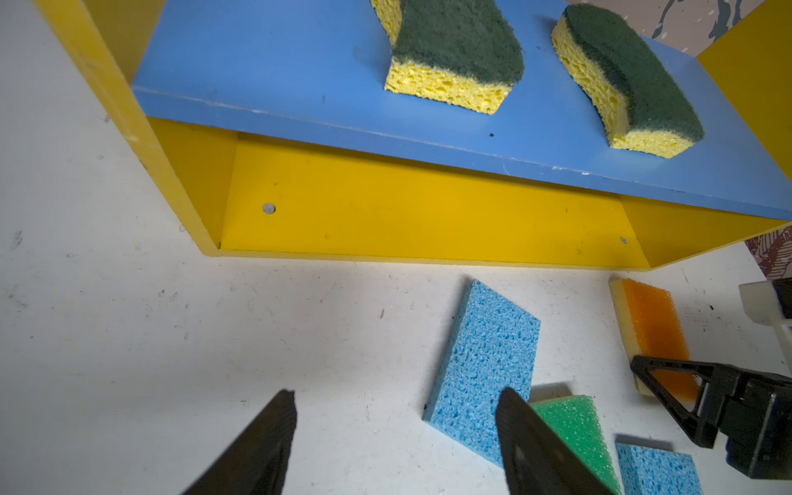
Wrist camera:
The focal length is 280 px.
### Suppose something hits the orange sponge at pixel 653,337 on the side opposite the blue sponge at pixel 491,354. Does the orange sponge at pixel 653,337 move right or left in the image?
Left.

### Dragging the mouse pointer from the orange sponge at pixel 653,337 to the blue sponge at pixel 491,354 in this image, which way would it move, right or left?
Left.

